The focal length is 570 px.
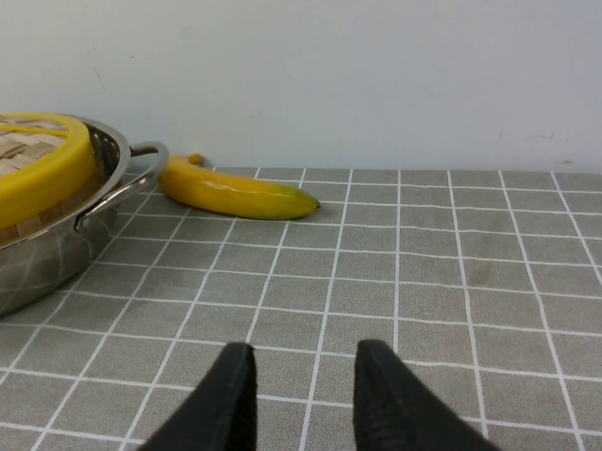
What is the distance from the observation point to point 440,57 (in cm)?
53.4

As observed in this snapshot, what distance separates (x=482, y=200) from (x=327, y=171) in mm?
158

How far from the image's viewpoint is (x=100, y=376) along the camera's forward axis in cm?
35.0

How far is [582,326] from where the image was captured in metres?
0.379

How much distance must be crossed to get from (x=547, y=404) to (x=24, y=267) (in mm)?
338

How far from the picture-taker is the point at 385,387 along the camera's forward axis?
9.4 cm

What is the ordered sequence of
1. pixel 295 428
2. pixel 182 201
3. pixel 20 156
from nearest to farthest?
pixel 295 428, pixel 20 156, pixel 182 201

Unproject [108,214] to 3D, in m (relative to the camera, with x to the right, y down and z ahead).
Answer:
(-0.150, -0.009, 0.441)

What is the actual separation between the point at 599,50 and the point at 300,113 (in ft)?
0.899

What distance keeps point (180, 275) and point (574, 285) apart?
0.957ft

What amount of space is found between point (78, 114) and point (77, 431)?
0.395 m

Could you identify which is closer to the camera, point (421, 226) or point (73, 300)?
point (73, 300)

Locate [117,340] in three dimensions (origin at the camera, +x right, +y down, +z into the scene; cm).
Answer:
(-12.3, 7.8, 37.9)

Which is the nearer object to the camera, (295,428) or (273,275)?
(295,428)

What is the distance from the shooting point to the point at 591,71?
1.725 feet

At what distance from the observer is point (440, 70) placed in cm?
54.0

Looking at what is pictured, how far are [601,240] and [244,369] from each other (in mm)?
446

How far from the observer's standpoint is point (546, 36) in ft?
1.685

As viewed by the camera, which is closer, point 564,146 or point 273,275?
point 273,275

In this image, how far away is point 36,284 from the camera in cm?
39.9

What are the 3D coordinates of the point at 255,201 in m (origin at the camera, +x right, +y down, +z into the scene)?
(-0.040, -0.021, 0.497)

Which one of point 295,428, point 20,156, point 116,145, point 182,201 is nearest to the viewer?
point 295,428

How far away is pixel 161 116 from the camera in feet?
1.970
